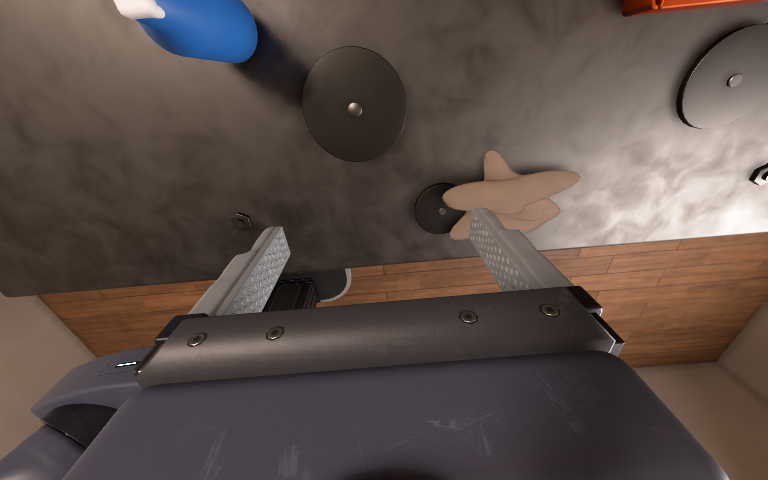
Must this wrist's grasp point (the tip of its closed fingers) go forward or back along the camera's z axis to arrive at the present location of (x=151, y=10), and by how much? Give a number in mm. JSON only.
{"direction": "forward", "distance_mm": 36}

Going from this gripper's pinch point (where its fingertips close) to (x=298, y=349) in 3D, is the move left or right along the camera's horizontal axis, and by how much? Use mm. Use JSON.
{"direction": "left", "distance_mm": 17}

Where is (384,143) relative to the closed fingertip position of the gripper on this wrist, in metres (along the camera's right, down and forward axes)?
(0.004, -0.132, 0.221)

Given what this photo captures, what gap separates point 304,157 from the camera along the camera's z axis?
0.402 metres

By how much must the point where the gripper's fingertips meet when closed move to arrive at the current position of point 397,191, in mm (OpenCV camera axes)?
(25, -73, 268)

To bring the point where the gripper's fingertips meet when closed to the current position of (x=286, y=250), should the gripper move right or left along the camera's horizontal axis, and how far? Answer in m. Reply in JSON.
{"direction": "left", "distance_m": 0.055}

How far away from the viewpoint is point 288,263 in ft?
1.627

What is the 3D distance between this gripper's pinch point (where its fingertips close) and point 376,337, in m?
0.101

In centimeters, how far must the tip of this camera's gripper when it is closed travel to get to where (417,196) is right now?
28.7

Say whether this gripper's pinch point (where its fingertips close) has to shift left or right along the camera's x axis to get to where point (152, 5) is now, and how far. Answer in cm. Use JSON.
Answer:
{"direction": "left", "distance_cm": 16.6}

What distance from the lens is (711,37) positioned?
0.340 metres

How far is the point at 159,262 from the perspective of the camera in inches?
19.21

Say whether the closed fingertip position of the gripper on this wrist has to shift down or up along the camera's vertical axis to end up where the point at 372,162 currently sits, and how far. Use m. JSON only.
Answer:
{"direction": "up", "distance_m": 0.112}

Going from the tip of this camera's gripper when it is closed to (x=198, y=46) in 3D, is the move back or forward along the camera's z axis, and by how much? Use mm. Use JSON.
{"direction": "forward", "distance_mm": 84}

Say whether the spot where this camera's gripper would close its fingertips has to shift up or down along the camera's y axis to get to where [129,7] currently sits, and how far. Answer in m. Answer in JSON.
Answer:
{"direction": "up", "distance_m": 0.164}

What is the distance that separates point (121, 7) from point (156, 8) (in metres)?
0.022

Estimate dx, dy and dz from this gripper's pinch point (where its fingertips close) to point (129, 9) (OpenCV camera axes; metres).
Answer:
(-0.182, -0.163, 0.034)

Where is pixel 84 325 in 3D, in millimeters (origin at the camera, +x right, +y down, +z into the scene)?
(-1708, 488, 1543)
